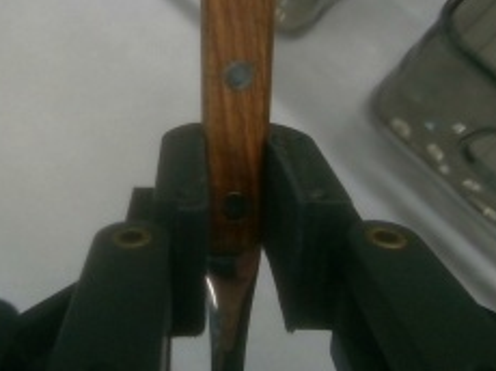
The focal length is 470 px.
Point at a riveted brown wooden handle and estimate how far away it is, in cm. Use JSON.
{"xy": [240, 52], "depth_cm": 7.6}
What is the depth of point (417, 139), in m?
0.184
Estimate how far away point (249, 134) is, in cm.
7.8
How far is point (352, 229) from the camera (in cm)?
7.1
